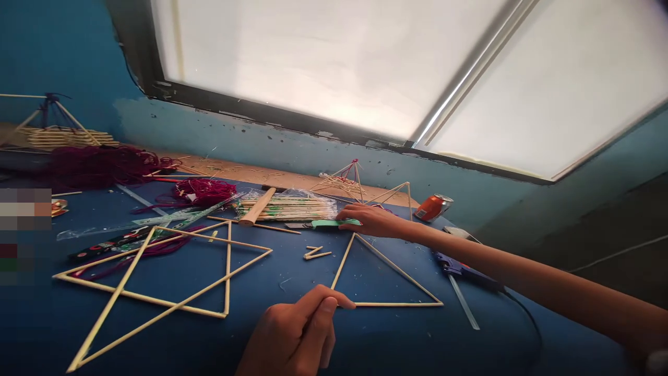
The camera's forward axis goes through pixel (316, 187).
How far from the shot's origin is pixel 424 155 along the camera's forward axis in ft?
2.493

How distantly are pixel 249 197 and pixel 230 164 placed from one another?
30.5 cm

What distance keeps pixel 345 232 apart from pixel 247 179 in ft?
1.250

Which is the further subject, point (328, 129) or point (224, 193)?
point (328, 129)

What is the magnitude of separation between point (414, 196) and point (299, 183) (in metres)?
0.672

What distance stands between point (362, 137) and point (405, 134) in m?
0.181

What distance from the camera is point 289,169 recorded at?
745 mm

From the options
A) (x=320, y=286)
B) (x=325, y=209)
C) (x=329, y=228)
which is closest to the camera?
(x=320, y=286)

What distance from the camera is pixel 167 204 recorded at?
342mm

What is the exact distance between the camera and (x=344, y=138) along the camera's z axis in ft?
2.205

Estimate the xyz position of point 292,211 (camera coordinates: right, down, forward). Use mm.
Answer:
(-58, 74, 392)

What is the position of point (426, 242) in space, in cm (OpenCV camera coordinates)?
(18.4, 12.0, 27.8)

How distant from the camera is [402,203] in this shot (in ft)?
2.166

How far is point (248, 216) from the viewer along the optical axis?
0.276 m

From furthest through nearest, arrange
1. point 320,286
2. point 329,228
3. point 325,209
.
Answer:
1. point 325,209
2. point 329,228
3. point 320,286

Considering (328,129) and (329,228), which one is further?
(328,129)

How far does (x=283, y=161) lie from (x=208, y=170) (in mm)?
285

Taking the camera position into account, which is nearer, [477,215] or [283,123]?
[283,123]

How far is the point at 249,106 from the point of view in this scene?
574 millimetres

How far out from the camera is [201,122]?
1.949ft

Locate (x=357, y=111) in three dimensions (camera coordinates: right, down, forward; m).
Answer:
(0.151, -0.377, 0.612)

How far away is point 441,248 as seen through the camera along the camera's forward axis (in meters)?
0.269

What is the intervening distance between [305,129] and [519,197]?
141.1 cm
